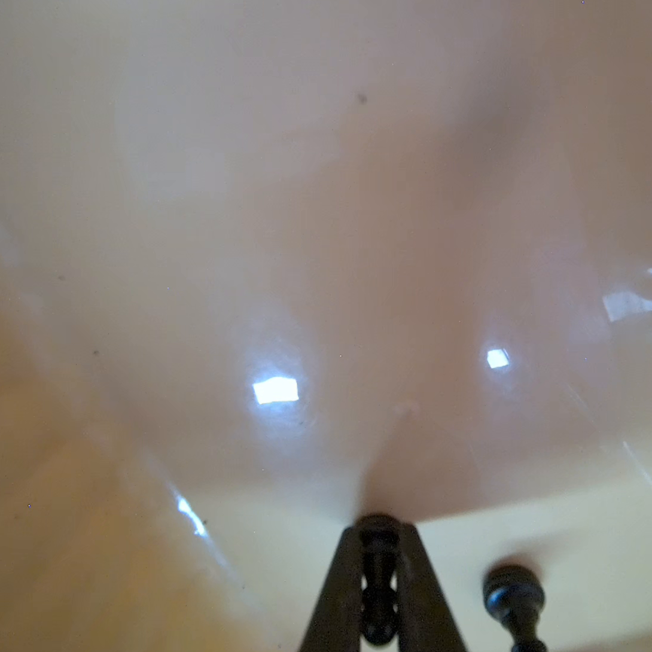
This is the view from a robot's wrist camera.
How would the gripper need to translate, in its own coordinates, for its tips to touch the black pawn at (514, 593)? right: 3.6 cm, then down: 1.7 cm, then back: 0.0 cm
